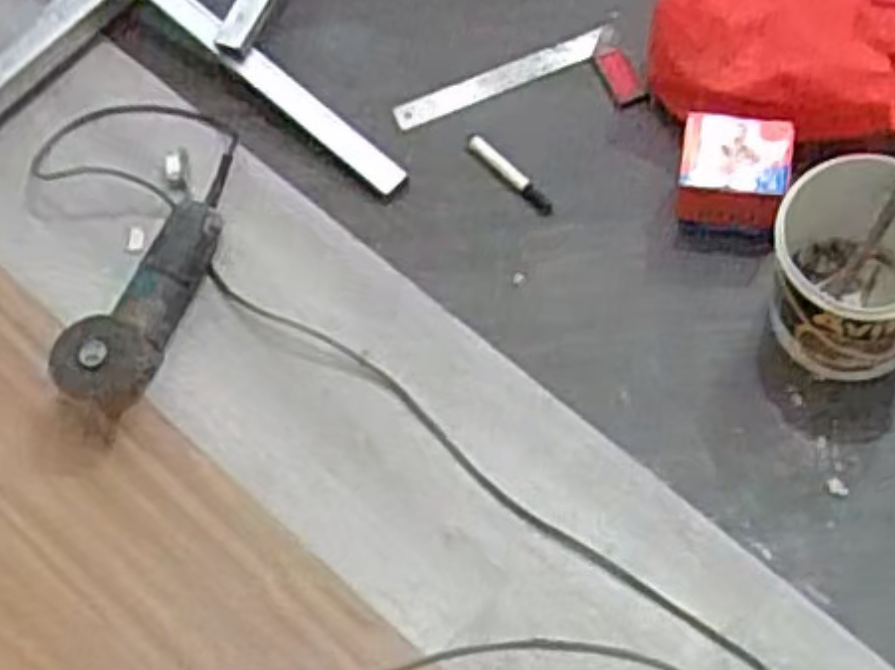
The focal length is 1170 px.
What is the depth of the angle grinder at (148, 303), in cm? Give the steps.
Edge pixels: (205, 201), (72, 401)
Physical size parallel to the image plane ≈ 27.6 cm
Apparent size = √((205 − 72)² + (401 − 201)²) = 240 px
Depth = focal length × physical size / apparent size = 1170 × 27.6 / 240 = 134.6 cm
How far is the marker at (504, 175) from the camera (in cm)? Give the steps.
Edge pixels: (468, 137), (552, 213)
Physical size parallel to the image plane ≈ 13.8 cm
Apparent size = √((552 − 468)² + (213 − 137)²) = 113 px
Depth = focal length × physical size / apparent size = 1170 × 13.8 / 113 = 142.9 cm
